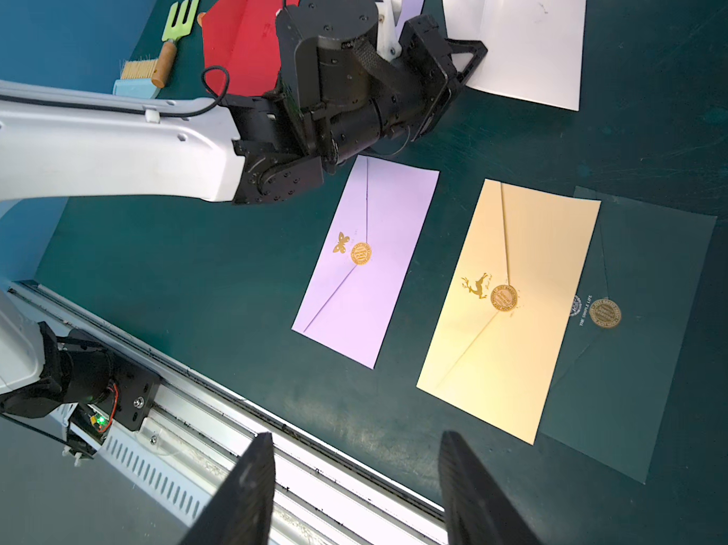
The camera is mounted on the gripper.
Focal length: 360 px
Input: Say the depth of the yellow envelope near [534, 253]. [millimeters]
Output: About 358 mm from the camera.
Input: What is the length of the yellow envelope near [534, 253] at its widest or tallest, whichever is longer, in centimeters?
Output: Roughly 22.0 cm.
